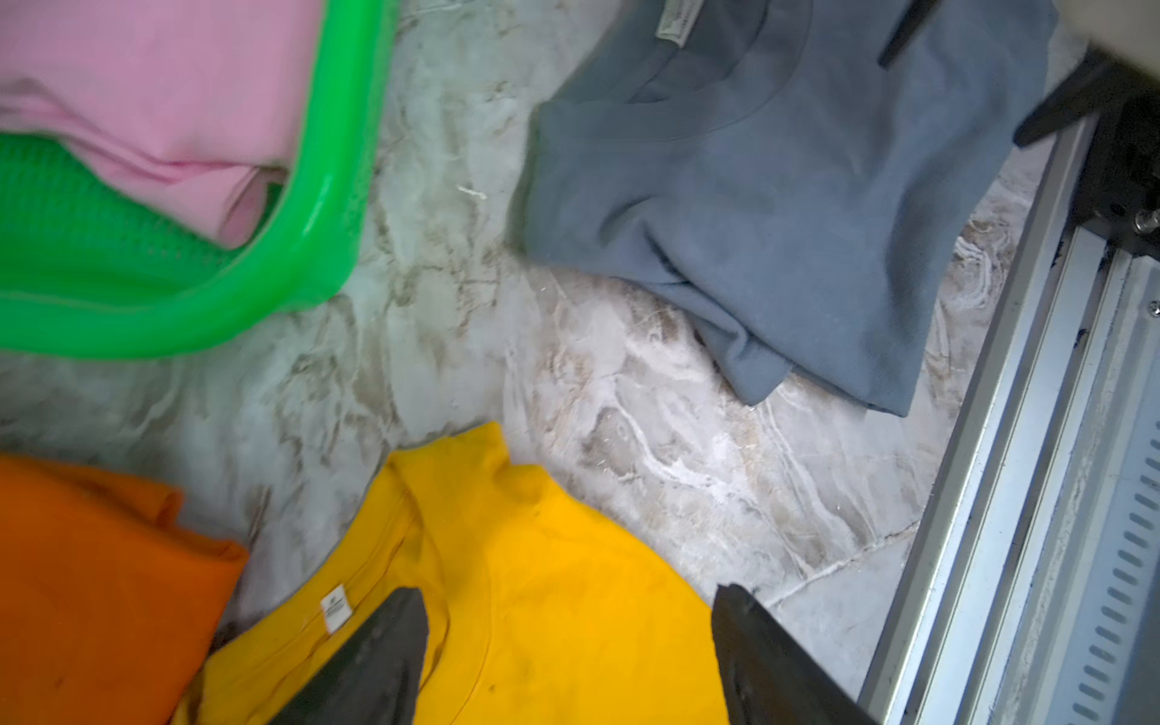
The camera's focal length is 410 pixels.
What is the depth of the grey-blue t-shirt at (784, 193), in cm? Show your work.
True size ≈ 24.5 cm
Edge pixels: (532, 175), (973, 207)
Apparent size = √((973 - 532)² + (207 - 175)²) = 442 px
Depth = focal length × true size / apparent size = 410 × 24.5 / 442 = 22.7 cm
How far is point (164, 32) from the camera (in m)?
0.191
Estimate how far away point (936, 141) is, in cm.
23.1
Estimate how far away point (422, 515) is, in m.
0.189
